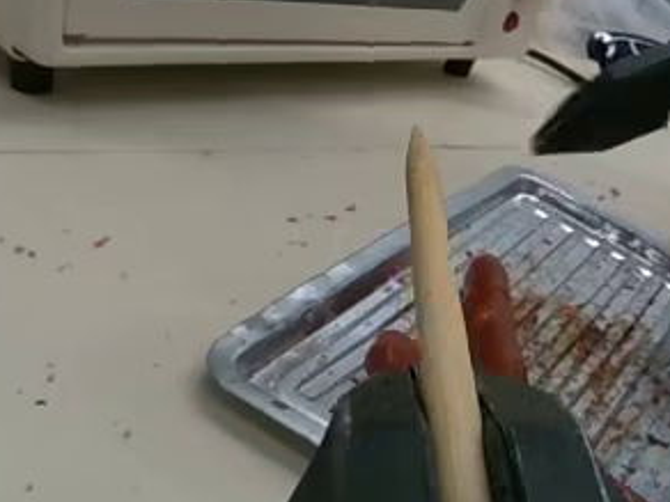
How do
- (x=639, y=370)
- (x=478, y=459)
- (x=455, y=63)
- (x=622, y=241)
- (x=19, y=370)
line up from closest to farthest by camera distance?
(x=478, y=459) → (x=19, y=370) → (x=639, y=370) → (x=622, y=241) → (x=455, y=63)

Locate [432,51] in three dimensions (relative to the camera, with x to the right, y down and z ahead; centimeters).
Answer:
(5.5, -11.2, 52.5)

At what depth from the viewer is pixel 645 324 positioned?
0.341 meters

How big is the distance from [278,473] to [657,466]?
4.58 inches

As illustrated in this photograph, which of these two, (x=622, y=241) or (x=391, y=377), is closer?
(x=391, y=377)

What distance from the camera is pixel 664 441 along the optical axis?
0.276 meters

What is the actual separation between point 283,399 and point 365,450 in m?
0.172

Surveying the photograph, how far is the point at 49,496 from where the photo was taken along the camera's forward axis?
206 mm

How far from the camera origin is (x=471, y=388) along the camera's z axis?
86 mm

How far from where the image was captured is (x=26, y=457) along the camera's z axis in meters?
0.215

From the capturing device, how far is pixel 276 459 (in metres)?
0.233

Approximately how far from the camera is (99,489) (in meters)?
0.211

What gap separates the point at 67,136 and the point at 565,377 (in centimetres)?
21.5

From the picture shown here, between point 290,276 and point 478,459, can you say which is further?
point 290,276

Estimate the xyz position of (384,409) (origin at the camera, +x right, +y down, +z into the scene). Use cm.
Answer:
(0.4, 1.4, 7.9)

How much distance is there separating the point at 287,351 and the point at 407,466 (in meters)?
0.191

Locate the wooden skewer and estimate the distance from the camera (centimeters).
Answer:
[448, 480], 7.2 centimeters

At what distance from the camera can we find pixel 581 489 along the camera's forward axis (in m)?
0.069
